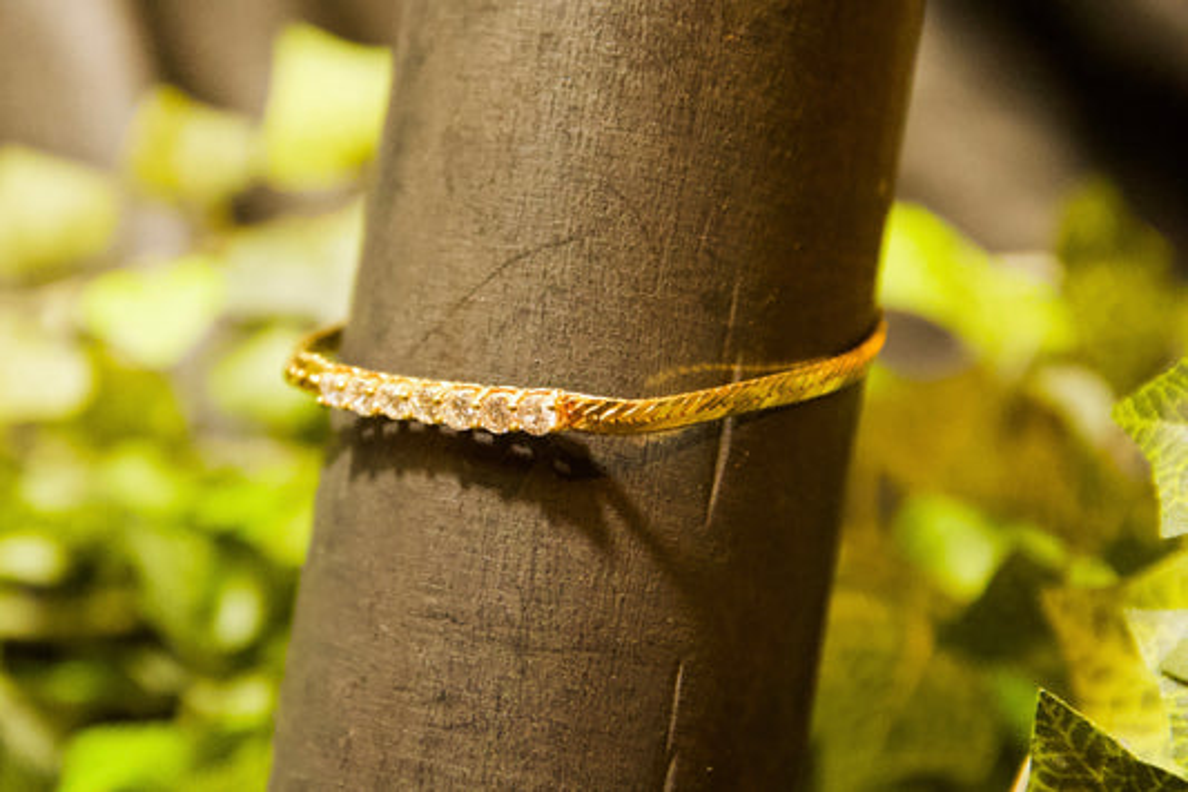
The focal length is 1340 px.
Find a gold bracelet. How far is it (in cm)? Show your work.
Location: (553, 400)
Edge pixels: (290, 382), (861, 378)
Size in the image = sqrt((861 - 290)^2 + (382 - 378)^2) = 571 px
Real size: about 5.8 cm
Depth = focal length * real size / size in the image = 1340 * 5.8 / 571 = 13.6 cm
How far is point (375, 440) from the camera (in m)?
0.142
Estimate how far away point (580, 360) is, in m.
0.137
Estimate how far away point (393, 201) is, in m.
0.143
